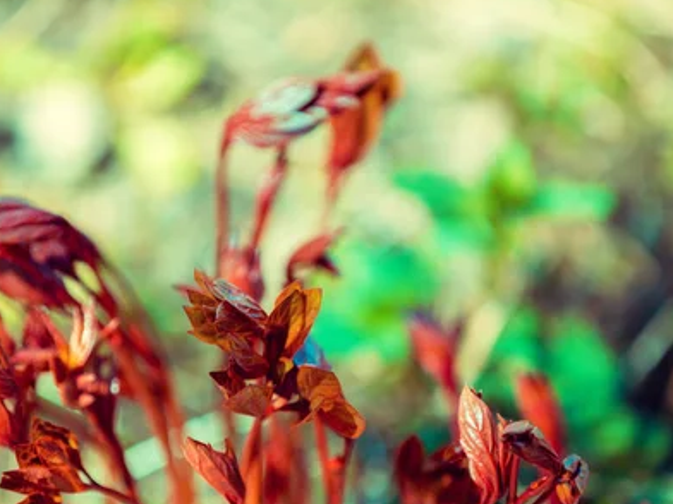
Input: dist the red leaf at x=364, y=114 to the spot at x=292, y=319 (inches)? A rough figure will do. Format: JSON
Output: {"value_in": 4}
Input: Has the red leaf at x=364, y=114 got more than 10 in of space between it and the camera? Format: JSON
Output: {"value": true}
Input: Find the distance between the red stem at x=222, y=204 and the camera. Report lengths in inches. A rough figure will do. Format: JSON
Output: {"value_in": 20}
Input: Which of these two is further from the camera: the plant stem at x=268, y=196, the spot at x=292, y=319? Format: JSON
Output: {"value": "plant stem at x=268, y=196"}
